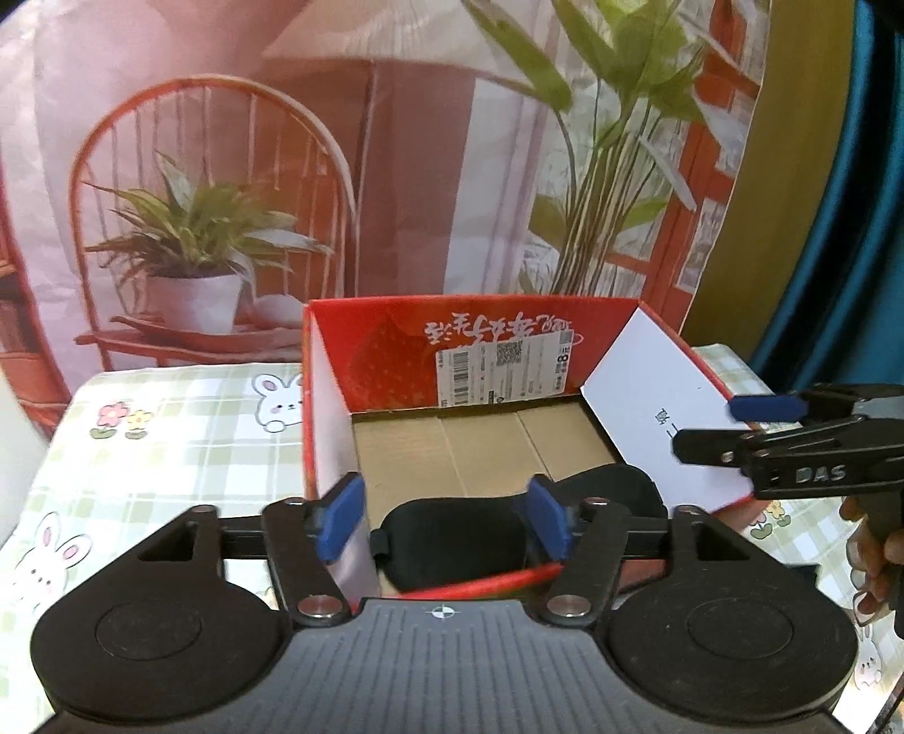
Answer down or up: on screen, which way is the white shipping label from the black padded fabric eye mask? up
What should the robot do to move the open red cardboard box at pixel column 396, row 350 to where the white shipping label at pixel column 503, row 376 is? Give the distances along the camera's left/right, up/down and forward/back. Roughly is fine. 9 centimeters right; 2 centimeters down; 5 centimeters forward
